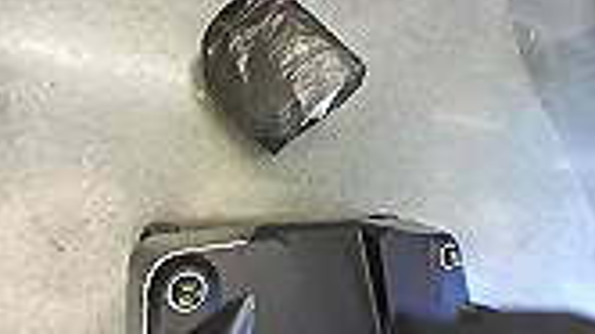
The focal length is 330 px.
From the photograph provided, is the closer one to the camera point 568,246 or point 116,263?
point 116,263

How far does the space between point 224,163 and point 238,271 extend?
351 millimetres

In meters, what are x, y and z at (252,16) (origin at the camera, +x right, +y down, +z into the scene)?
(-0.094, -0.316, 0.679)

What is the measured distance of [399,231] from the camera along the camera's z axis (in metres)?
0.684

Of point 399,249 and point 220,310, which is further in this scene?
point 399,249

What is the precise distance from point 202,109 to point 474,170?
1.038 m

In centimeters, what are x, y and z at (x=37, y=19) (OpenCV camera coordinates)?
(-54.6, -30.9, 68.0)

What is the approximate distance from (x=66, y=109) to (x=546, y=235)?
1.818 m

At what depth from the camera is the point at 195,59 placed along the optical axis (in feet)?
2.630

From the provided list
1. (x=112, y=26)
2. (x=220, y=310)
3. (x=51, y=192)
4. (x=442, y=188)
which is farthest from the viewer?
(x=442, y=188)

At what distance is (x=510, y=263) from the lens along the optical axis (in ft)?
4.279

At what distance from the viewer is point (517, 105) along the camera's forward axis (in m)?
1.431

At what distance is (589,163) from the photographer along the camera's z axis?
65.42 inches

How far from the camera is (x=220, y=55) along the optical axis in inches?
26.97

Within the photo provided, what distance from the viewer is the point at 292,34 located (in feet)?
2.172

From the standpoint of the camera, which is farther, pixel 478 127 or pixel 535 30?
pixel 535 30

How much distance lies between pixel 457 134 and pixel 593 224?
108.6 cm

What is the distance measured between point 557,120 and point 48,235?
6.622 ft

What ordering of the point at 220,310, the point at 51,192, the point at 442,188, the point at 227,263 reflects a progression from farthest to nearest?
the point at 442,188 → the point at 51,192 → the point at 227,263 → the point at 220,310

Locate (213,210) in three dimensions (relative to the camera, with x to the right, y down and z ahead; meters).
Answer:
(-0.202, 0.103, 0.779)

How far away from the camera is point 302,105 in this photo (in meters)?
0.653

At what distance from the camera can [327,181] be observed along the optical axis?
942mm

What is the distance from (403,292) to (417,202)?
521 millimetres
